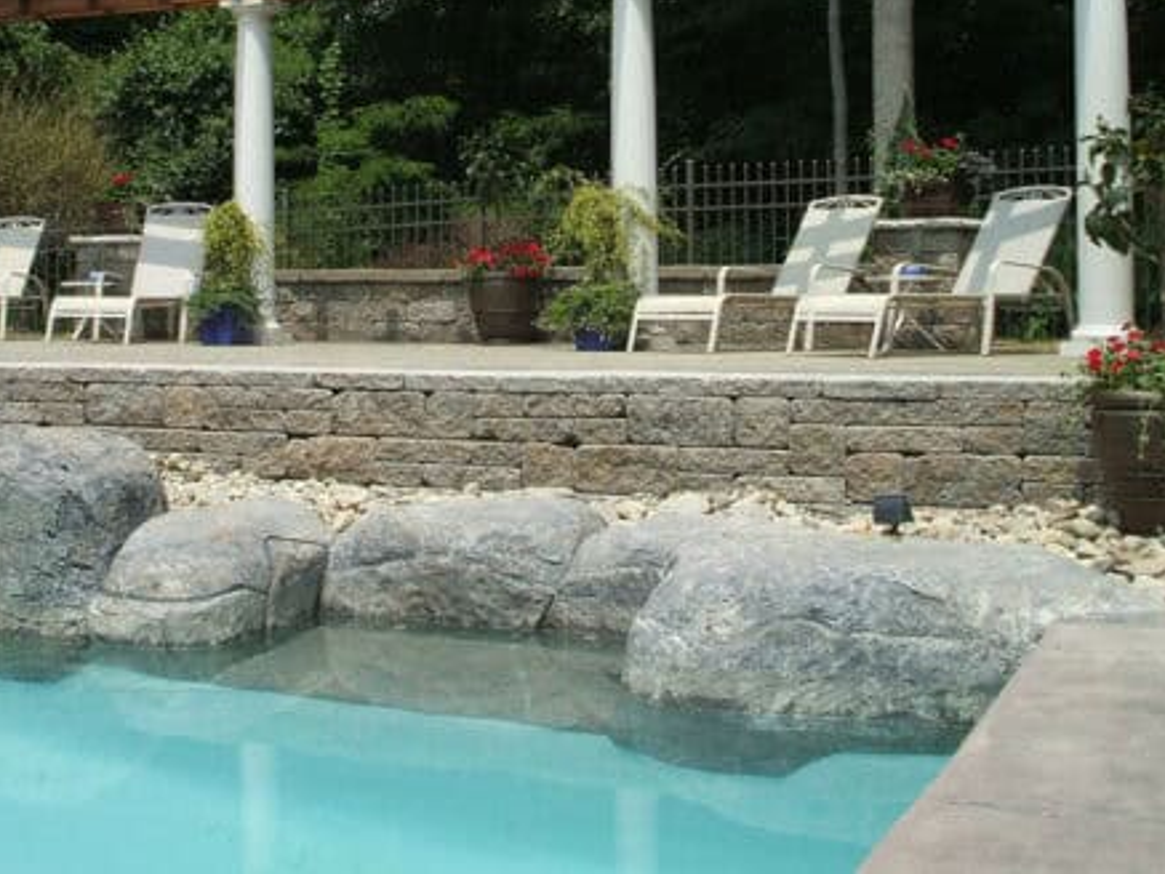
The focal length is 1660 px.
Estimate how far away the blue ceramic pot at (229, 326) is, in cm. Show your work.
Endpoints: (197, 327), (254, 327)
Physical size ≈ 36.4 cm
Size in pixels = 254 − 197 = 57 px
Distance = focal length × physical size ÷ size in pixels = 1660 × 36.4 ÷ 57 = 1060.1 cm
